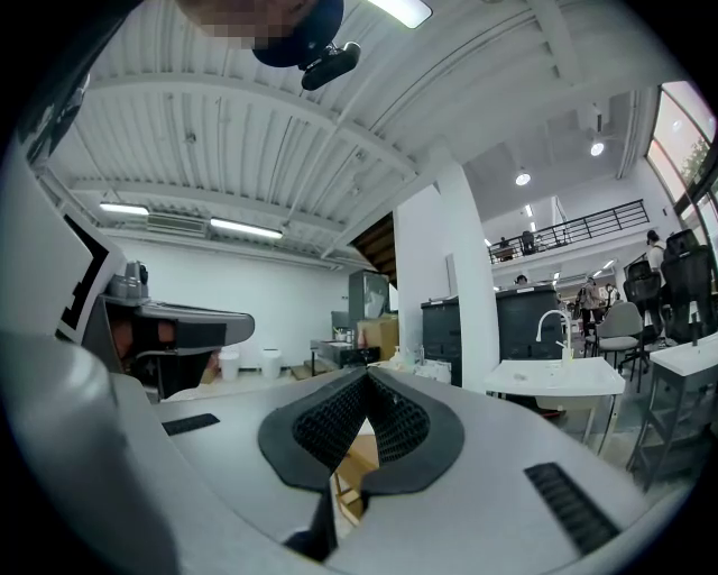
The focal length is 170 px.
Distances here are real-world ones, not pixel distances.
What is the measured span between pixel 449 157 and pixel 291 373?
13.634 feet

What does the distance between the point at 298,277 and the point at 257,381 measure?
7.757ft

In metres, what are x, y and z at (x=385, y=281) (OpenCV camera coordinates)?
(0.304, -0.097, 2.933)

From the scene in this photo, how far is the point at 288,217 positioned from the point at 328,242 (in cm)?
131.4

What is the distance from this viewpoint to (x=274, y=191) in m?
2.035

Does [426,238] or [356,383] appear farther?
[426,238]

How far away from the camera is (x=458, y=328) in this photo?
1407 mm

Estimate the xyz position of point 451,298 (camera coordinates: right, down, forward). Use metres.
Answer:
(0.787, 0.106, 1.501)

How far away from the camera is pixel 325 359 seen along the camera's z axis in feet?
6.092

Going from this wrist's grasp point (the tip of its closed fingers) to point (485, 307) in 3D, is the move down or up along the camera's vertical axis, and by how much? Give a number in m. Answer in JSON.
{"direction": "down", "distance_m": 0.080}

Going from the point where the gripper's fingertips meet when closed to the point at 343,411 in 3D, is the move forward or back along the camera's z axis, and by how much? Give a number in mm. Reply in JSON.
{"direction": "back", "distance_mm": 26}

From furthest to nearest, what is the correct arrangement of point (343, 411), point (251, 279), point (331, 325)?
point (331, 325), point (251, 279), point (343, 411)

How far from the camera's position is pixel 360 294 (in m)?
2.724

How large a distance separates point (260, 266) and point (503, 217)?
7409 millimetres

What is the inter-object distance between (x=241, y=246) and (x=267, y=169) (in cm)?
198.5

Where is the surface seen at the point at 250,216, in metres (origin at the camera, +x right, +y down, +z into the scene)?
(-2.049, -1.237, 2.494)

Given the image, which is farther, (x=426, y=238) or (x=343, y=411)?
(x=426, y=238)

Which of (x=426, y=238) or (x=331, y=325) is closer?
(x=426, y=238)

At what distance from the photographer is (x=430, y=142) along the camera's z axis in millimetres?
1385

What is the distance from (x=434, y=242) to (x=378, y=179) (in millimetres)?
1263

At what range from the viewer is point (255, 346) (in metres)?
3.015

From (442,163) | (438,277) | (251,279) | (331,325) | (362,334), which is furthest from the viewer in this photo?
(331,325)

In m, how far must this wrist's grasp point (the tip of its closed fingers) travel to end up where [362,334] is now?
2.045

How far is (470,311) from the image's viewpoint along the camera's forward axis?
106.2 cm

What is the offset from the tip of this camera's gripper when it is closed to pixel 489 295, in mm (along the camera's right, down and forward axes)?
(831, 8, 899)

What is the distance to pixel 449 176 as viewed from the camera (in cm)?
128.7

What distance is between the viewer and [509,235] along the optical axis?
15.656ft
